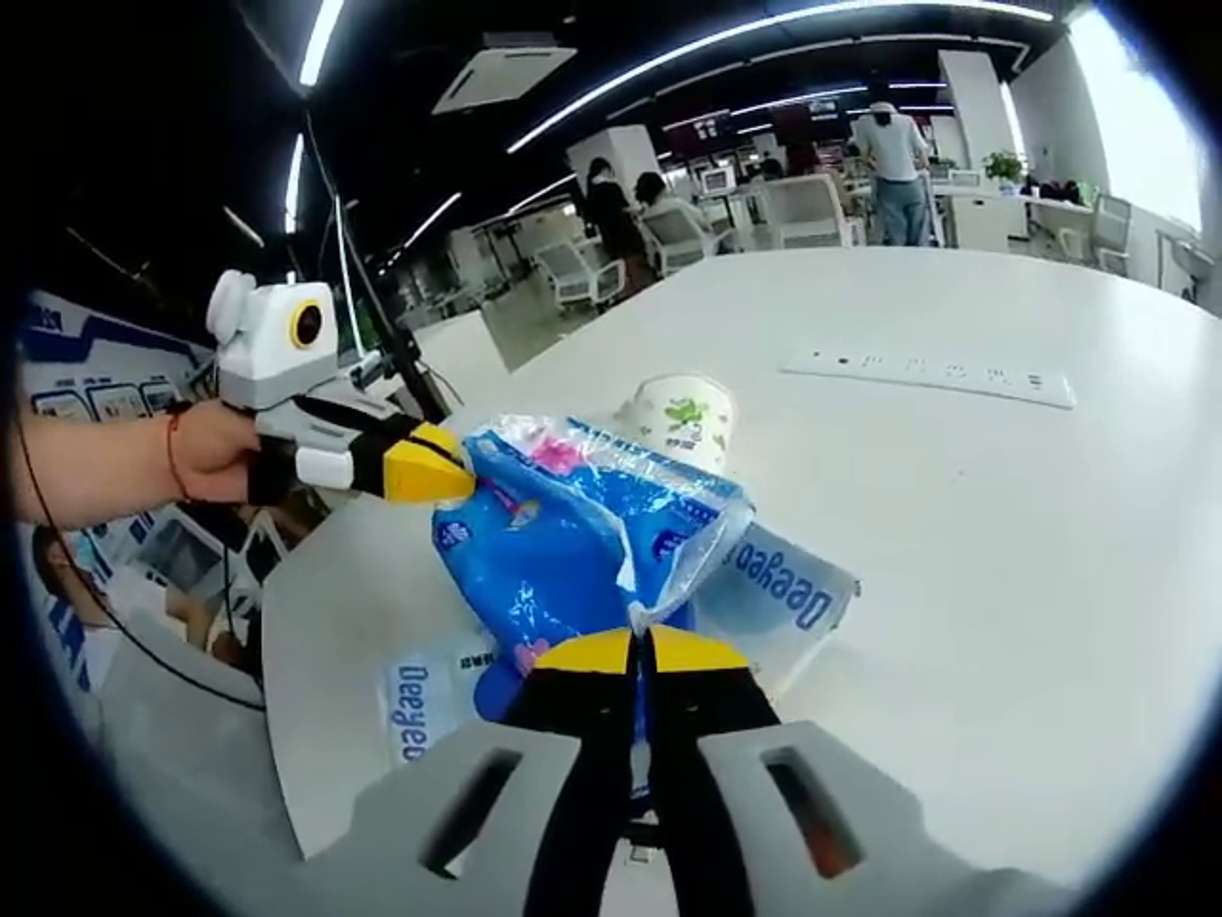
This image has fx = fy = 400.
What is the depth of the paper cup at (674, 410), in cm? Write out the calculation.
Actual size: about 6.9 cm
Edge pixels: (635, 395), (732, 434)
Size in pixels = sqrt((732 - 635)^2 + (434 - 395)^2) = 105 px
Depth = focal length * actual size / size in pixels = 400 * 6.9 / 105 = 26.3 cm
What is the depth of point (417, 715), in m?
0.14
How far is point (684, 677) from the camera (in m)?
0.08
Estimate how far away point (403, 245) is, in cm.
421.4
